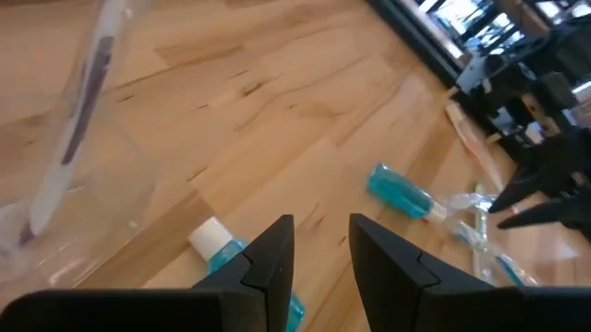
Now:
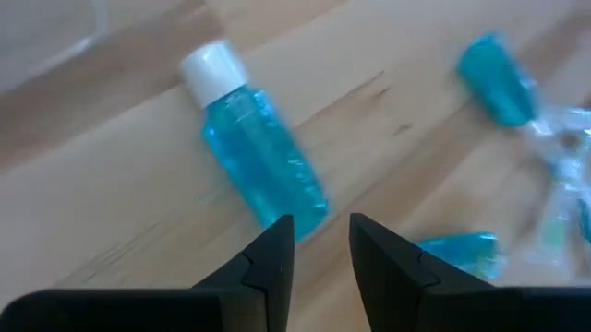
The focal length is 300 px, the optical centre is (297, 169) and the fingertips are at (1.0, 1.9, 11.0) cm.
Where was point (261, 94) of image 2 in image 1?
[243, 242]
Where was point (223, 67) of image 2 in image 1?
[216, 232]
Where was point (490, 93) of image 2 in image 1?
[397, 200]
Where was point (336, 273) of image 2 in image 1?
out of view
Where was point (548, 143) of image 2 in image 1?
[454, 221]
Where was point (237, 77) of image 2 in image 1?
[227, 236]
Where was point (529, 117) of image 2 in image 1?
[429, 209]
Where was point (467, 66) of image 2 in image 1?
[374, 187]
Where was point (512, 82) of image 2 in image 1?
[408, 190]
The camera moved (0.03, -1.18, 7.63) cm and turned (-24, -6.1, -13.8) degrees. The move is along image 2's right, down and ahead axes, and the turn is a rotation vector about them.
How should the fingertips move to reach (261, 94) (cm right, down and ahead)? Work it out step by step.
In image 1: (243, 242)
Lens distortion: small
With the camera's turn undone = (243, 242) rotated by (24, 6.1, 13.8) degrees = (275, 104)
Disparity in x = 275 − 261 = 14 px
Pixels from centre = 275 − 297 = -22 px
Depth = (focal length × move right − pixels from centre × move ahead) ÷ disparity = (300 × 0.03 − (-22) × 7.63) ÷ 14 = (9 − (-167.86)) ÷ 14 = 176.86 ÷ 14 = 12.6 cm
Right of the camera = (x − centre x) × depth ÷ focal length = (261 − 297) × 12.6 ÷ 300 = -1.5 cm
Down from the camera = (y − centre y) × depth ÷ focal length = (94 − 169) × 12.6 ÷ 300 = -3.1 cm
From the fingertips = (right, down, depth) − fingertips = (-1.5, -3.1, 12.6) − (1.0, 1.9, 11.0) = (-2.5, -5.0, 1.6) cm
Would the fingertips close on that exact spot? no
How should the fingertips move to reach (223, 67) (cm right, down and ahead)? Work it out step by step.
In image 1: (216, 232)
Lens distortion: small
With the camera's turn undone = (216, 232) rotated by (24, 6.1, 13.8) degrees = (251, 88)
Disparity in x = 251 − 223 = 28 px
Pixels from centre = 251 − 297 = -46 px
Depth = (focal length × move right − pixels from centre × move ahead) ÷ disparity = (300 × 0.03 − (-46) × 7.63) ÷ 28 = (9 − (-350.98)) ÷ 28 = 359.98 ÷ 28 = 12.9 cm
Right of the camera = (x − centre x) × depth ÷ focal length = (223 − 297) × 12.9 ÷ 300 = -3.2 cm
Down from the camera = (y − centre y) × depth ÷ focal length = (67 − 169) × 12.9 ÷ 300 = -4.4 cm
From the fingertips = (right, down, depth) − fingertips = (-3.2, -4.4, 12.9) − (1.0, 1.9, 11.0) = (-4.2, -6.3, 1.9) cm
Would the fingertips close on that exact spot? no
